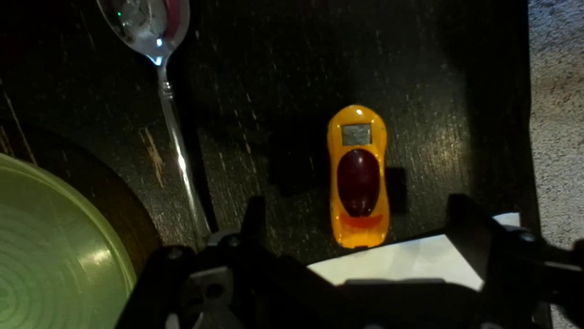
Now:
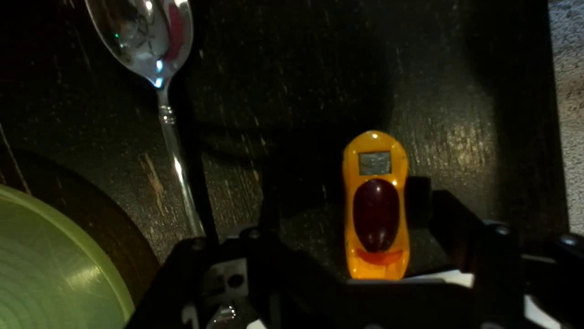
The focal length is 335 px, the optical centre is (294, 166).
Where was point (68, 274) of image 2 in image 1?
[72, 242]
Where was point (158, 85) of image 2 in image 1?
[157, 63]
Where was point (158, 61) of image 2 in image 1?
[157, 40]
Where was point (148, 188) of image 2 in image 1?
[148, 161]
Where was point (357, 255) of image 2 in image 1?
[341, 221]
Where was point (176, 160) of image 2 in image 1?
[174, 134]
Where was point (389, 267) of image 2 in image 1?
[371, 231]
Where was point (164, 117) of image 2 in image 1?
[163, 92]
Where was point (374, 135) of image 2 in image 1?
[356, 110]
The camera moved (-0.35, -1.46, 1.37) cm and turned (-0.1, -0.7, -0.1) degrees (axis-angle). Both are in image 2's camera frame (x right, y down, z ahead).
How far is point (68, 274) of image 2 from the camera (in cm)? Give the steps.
Same point in image 1: (72, 242)
Lens distortion: small
With the camera's turn undone = (72, 242) rotated by (0.1, 0.7, 0.1) degrees = (78, 240)
Shift in y = 240 - 274 = -34 px
Pixels from centre = 240 - 166 = 74 px
Depth = (focal length * move down - pixels from centre * move ahead) / shift = (335 * (-1.46) - 74 * 1.37) / (-34) = (-489.1 - 101.38) / (-34) = -590.48 / (-34) = 17.4 cm
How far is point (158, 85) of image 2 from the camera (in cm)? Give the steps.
Same point in image 1: (157, 63)
Lens distortion: small
With the camera's turn undone = (157, 63) rotated by (0.1, 0.7, 0.1) degrees = (162, 63)
Shift in y = 63 - 85 = -22 px
Pixels from centre = 63 - 166 = -103 px
Depth = (focal length * move down - pixels from centre * move ahead) / shift = (335 * (-1.46) - (-103) * 1.37) / (-22) = (-489.1 - (-141.11)) / (-22) = -347.99 / (-22) = 15.8 cm
